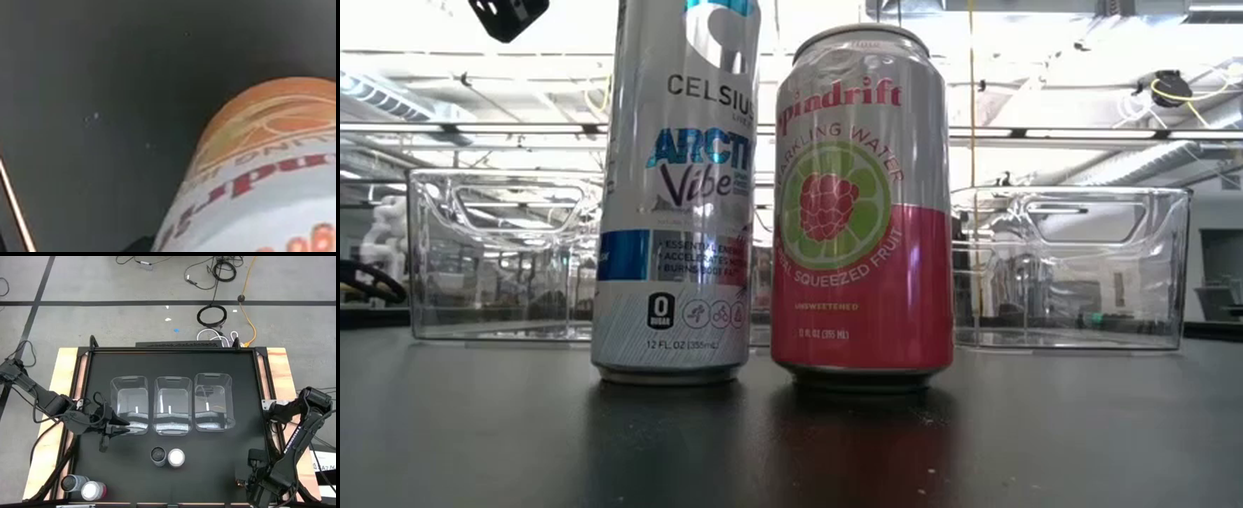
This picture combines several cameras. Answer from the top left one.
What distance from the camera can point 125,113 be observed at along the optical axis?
0.17m

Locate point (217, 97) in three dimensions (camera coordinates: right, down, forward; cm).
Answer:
(1.6, -0.9, 16.7)

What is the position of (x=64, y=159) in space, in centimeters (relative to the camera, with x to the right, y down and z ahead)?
(-3.2, 1.1, 18.1)

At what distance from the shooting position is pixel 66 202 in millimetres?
184

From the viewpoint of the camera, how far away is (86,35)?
0.560 ft

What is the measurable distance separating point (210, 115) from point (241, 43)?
0.02 m

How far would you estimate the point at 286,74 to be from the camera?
6.37 inches

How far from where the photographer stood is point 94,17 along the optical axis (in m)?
0.17

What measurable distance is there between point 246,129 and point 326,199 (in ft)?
0.14

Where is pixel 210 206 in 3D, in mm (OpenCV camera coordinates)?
(6, 12, 77)

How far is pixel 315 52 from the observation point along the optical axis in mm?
159

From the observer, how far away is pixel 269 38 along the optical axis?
0.16 metres

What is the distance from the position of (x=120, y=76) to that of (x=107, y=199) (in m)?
0.04

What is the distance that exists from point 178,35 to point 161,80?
15 millimetres

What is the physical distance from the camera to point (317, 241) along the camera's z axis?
60 millimetres

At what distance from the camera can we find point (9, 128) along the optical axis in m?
0.18
